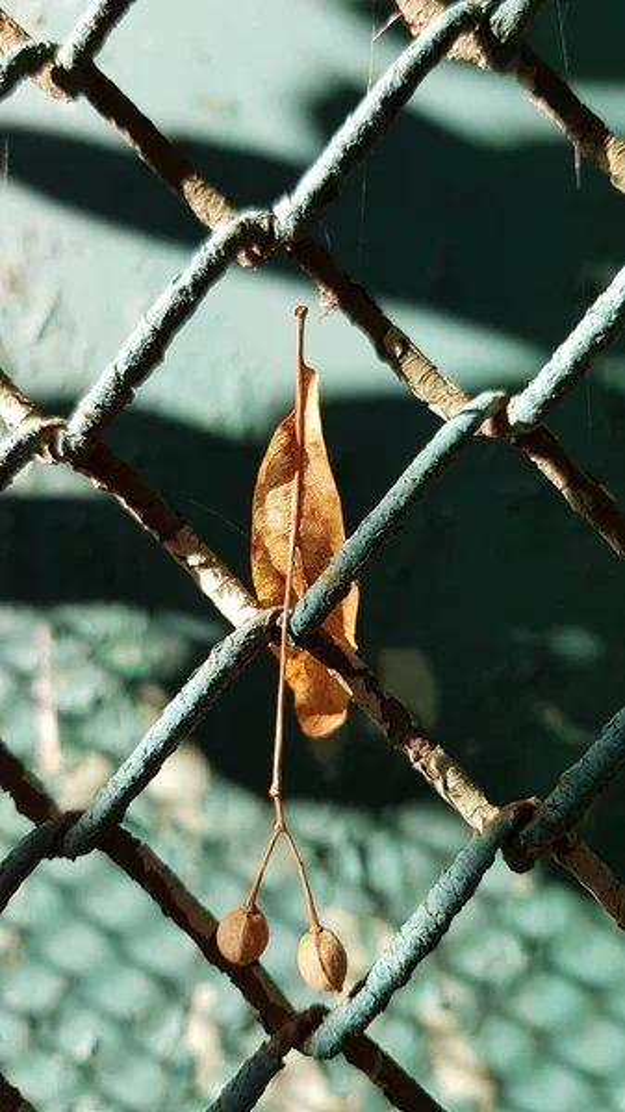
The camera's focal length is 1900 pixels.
Along whichever side is longest, how long is the thin brown stem at pixel column 288, row 569? (in centimetres)
7.9 cm.

Grasp planning: width of the curled dry leaf? (in centimetres)
1.4 cm.

How long is the curled dry leaf in actual size? (in centimetres)
6.6 cm.

how far away is the thin brown stem at pixel column 288, row 569 from the camera in this shot
(in centimetres)
28.6 cm.

